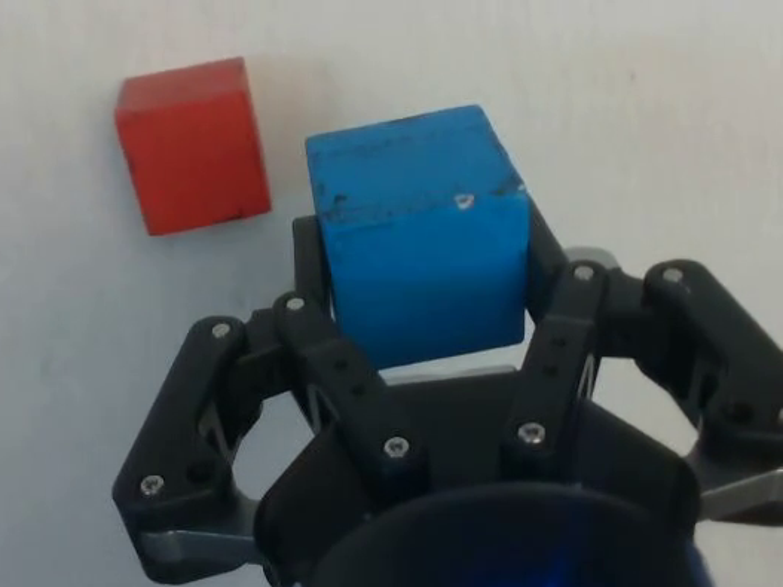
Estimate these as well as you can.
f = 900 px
Should a gripper that must stay clear of the blue cube seen at column 419, row 229 avoid moving right from the red cube seen at column 192, row 144, as seen by the camera?
=> Yes.
Sweeping your eyes across the image from left to right, which do you reach first, the red cube seen at column 192, row 144 or the blue cube seen at column 419, row 229?
=> The red cube.
